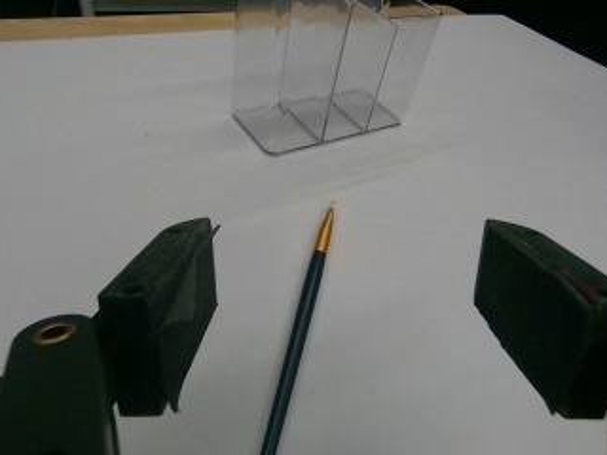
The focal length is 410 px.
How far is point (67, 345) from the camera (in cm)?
6.2
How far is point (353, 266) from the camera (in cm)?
21.7
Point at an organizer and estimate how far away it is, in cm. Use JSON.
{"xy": [331, 54], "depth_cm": 24.2}
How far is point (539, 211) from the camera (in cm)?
28.3
